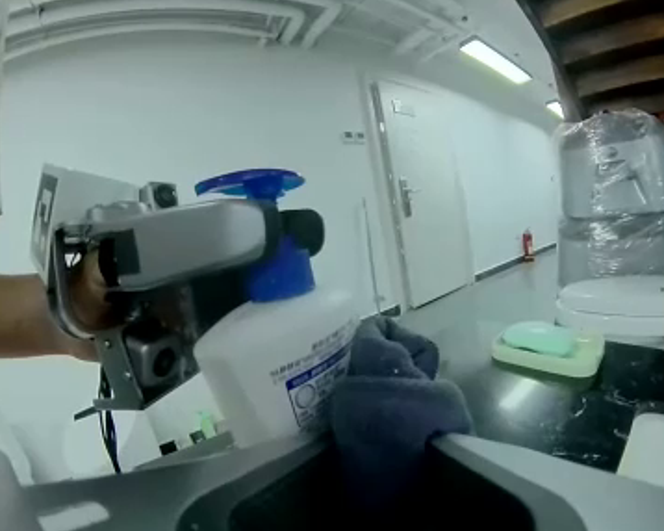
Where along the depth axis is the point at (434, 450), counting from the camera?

Around 74 millimeters.

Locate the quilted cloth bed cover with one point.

Can't see any quilted cloth bed cover.

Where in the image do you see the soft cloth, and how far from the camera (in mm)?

(392, 385), 89 millimeters

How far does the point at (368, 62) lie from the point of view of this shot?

Around 2180 millimeters.

